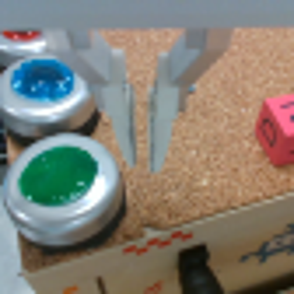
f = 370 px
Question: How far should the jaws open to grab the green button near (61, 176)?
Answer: 39 millimeters or so.

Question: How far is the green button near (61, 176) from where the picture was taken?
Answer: 205 millimeters.

